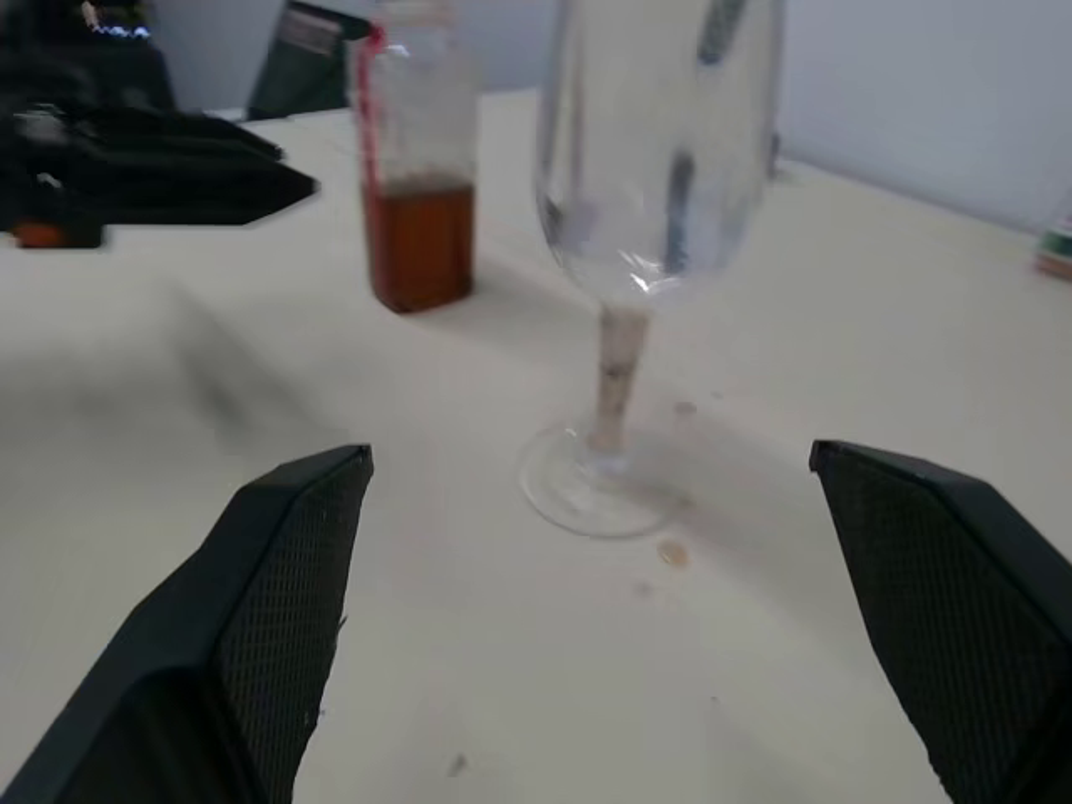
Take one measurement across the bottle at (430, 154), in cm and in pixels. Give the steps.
Actual span ~ 5.6 cm
Endpoints: (362, 158), (474, 152)
Span in the image = sqrt((474 - 362)**2 + (158 - 152)**2) = 112 px
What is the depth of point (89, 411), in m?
0.272
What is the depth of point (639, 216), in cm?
18.2
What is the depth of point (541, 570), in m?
0.223
